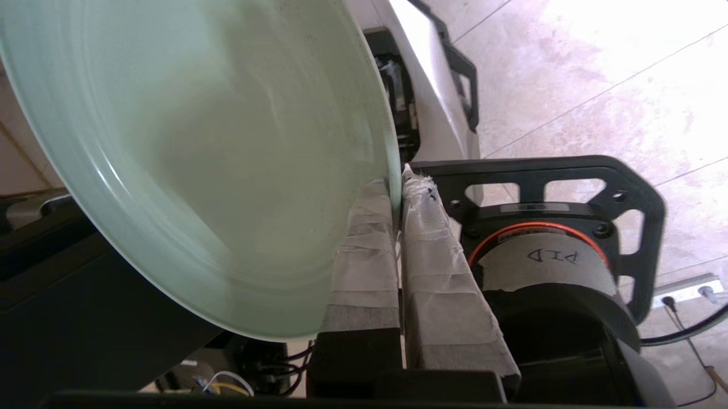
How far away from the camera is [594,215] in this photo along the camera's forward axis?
9.35 inches

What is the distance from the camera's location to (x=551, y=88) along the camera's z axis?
972 mm

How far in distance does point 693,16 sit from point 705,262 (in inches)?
30.56

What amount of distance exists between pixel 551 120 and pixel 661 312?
33.18 inches

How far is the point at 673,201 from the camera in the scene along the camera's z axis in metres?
1.063

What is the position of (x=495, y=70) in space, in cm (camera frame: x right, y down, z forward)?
(34.5, -36.5, 98.0)

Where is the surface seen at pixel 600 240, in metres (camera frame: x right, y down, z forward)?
(0.153, 0.022, 0.239)

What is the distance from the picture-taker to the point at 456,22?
0.933 meters

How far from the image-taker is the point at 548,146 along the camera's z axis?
1059 mm

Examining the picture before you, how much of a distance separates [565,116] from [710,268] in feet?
2.403

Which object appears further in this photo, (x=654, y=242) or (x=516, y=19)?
(x=516, y=19)

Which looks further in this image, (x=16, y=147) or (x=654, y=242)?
(x=16, y=147)

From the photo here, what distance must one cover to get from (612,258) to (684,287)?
4.428 ft

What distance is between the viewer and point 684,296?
1239 millimetres

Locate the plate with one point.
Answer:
(187, 159)

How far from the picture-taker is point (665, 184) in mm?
1042

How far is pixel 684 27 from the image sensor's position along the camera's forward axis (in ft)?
2.736

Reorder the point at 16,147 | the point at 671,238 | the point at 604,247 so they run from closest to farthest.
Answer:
the point at 604,247 < the point at 671,238 < the point at 16,147
